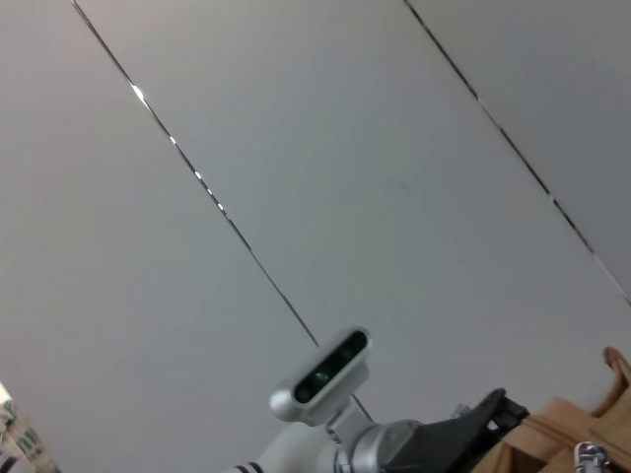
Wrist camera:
3D dist point (275, 328) to point (145, 171): 29.4 cm.
distance from point (324, 187) to point (35, 168): 41.3 cm.
point (539, 38) ↔ point (380, 41) distance: 22.6 cm.
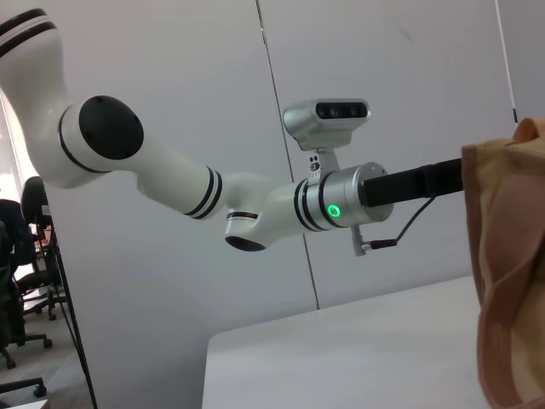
3D dist point (7, 233) to point (366, 57): 292.7 cm.
distance from point (71, 371) to point (223, 63): 262.4 cm.
point (337, 211) ↔ point (31, 298) distance: 516.8 cm.
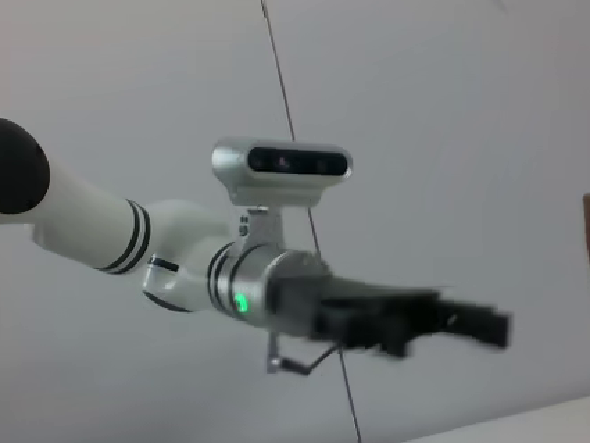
3D dist point (211, 40) to point (97, 388): 36.8 cm.
distance from point (229, 35) to point (142, 54): 9.0 cm.
point (467, 436) ↔ point (444, 263) distance: 17.9 cm.
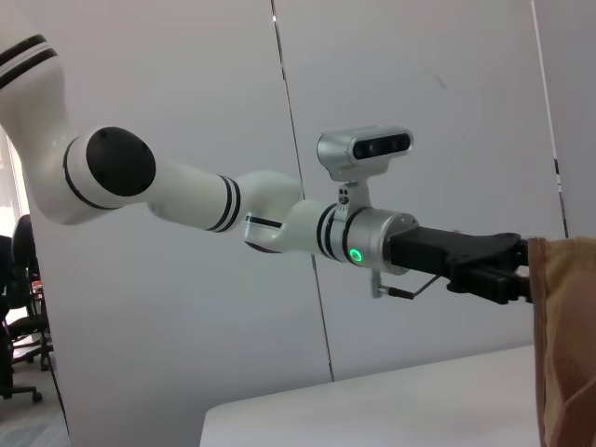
3D dist point (428, 303) to point (418, 73): 35.5 cm.
distance from point (69, 421) to point (73, 241): 25.8 cm.
point (69, 228) ↔ point (97, 291) distance: 9.9 cm.
